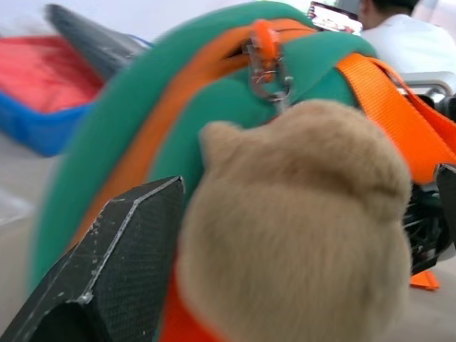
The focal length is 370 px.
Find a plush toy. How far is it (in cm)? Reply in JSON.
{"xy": [294, 263], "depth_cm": 8.8}
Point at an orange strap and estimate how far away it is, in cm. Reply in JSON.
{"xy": [427, 138], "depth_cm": 14.5}
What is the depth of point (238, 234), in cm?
9.1
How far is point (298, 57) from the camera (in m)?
0.14
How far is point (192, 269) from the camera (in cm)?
9.4
